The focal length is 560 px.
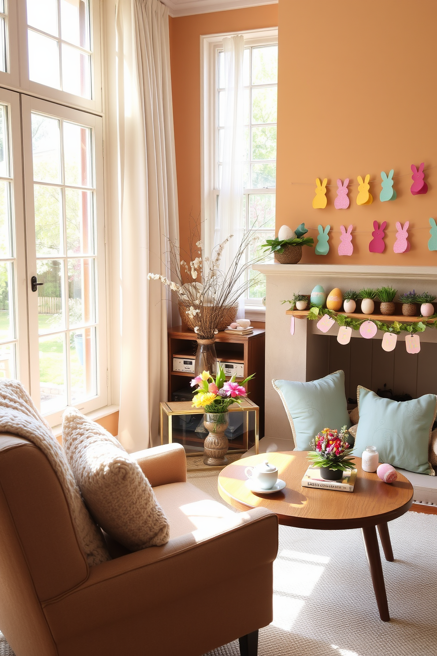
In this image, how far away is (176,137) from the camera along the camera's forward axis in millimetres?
4195

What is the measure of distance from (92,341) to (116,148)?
1.25m

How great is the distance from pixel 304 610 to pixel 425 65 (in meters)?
2.81

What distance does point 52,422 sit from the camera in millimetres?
3338

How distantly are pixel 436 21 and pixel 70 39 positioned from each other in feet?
6.79

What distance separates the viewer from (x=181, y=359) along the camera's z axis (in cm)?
393

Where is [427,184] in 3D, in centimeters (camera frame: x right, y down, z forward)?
(117, -80, 317)

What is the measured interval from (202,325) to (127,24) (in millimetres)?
1933

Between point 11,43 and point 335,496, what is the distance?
2656 mm

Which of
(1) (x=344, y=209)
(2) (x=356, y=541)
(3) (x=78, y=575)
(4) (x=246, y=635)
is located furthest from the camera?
(1) (x=344, y=209)

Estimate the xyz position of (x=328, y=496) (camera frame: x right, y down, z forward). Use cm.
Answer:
(42, 65, 217)

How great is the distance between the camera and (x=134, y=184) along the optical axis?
3.60 m

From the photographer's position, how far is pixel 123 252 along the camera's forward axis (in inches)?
143

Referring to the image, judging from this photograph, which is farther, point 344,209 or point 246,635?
point 344,209

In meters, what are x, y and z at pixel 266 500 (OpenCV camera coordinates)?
(0.18, 0.65, 2.14)

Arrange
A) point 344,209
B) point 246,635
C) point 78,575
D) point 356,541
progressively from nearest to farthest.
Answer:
point 78,575
point 246,635
point 356,541
point 344,209

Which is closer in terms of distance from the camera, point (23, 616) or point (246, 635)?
point (23, 616)

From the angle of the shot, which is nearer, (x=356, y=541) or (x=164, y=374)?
(x=356, y=541)

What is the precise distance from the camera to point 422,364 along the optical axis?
364 cm

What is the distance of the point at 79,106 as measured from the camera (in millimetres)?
3385

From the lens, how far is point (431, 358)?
3.61 m

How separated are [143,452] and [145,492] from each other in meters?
0.83

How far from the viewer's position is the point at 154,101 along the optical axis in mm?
3715
